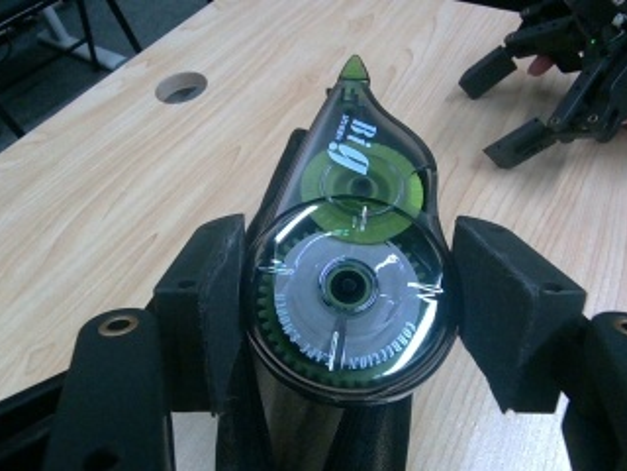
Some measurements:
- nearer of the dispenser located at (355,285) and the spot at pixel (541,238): the dispenser located at (355,285)
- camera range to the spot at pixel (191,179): 327mm
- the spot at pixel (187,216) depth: 305mm
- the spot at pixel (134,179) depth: 333mm
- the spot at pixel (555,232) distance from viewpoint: 271mm
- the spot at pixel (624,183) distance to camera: 290mm
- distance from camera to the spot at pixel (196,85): 403mm
